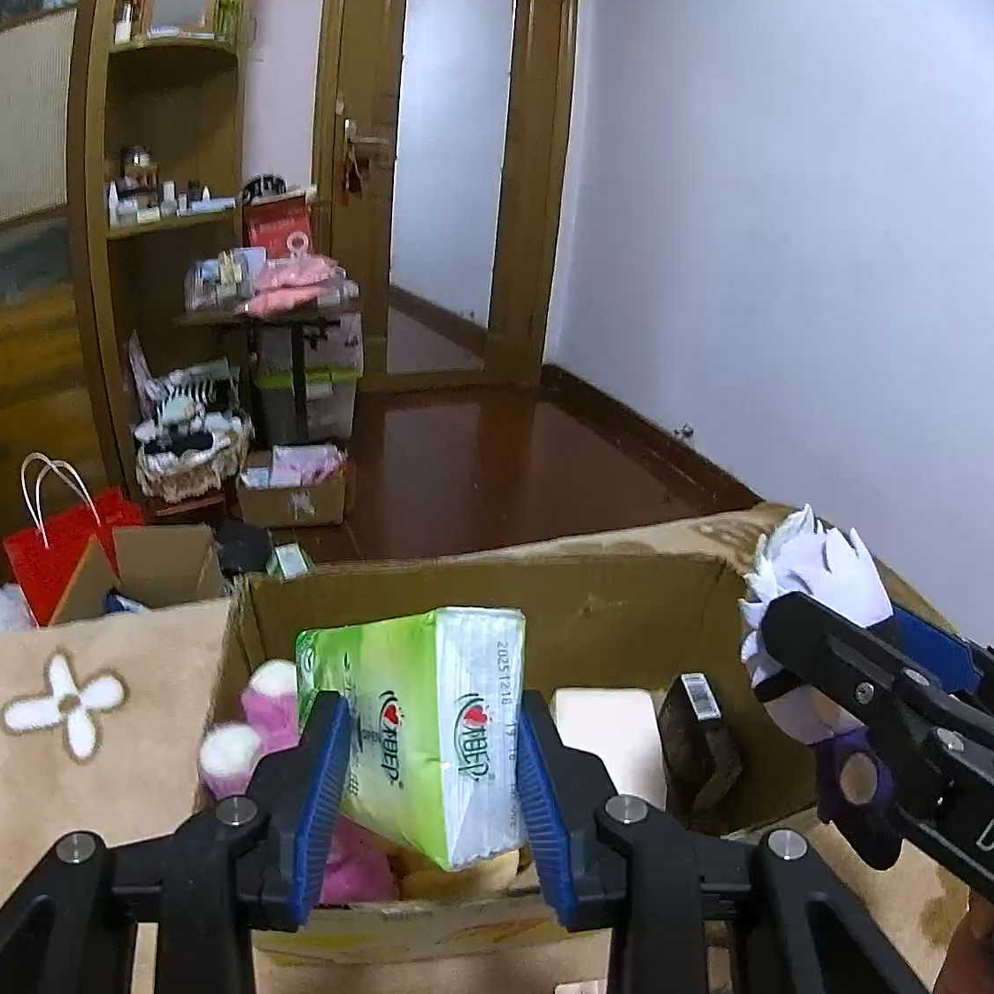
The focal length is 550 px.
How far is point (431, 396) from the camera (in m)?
1.981
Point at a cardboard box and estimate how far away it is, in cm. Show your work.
Location: (287, 506)
Edges: (240, 508), (348, 491)
Span in pixels = √((348 - 240)² + (508 - 491)²) = 109 px
Actual span ≈ 24.0 cm
Distance = focal length · actual span / span in pixels = 550 · 24.0 / 109 = 121.1 cm
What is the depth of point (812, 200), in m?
0.861
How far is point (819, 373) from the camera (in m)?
1.039
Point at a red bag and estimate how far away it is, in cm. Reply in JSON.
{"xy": [46, 550], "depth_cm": 64.9}
